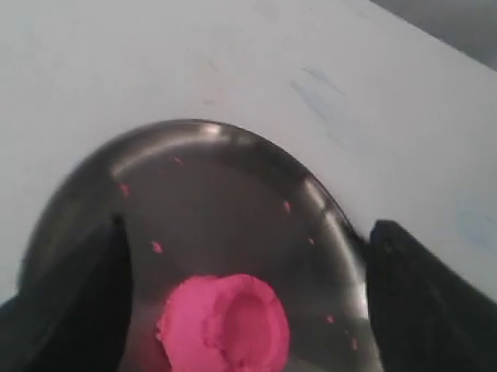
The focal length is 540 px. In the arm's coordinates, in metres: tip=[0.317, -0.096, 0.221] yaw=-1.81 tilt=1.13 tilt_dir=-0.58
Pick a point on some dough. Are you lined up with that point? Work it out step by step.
Dough: pixel (225, 335)
Going straight down, the gripper lands: below the picture
Error right in the picture ≈ 0.105 m
Error up in the picture ≈ 0.040 m
Picture right, in the arm's axes = (cos(yaw), sin(yaw)) = (cos(-1.81), sin(-1.81)) = (-0.237, -0.972)
Picture up, in the arm's axes = (-sin(yaw), cos(yaw)) = (0.972, -0.237)
Move = error right × picture right + error up × picture up = 0.105 × (-0.237, -0.972) + 0.040 × (0.972, -0.237) = (0.014, -0.112) m
Target = tip + move = (0.317, -0.096) + (0.014, -0.112) = (0.331, -0.208) m
Length of the move = √(0.014² + (-0.112)²) = 0.113 m
Lined up (within 0.02 m)? 0.113 ≥ 0.02, so no
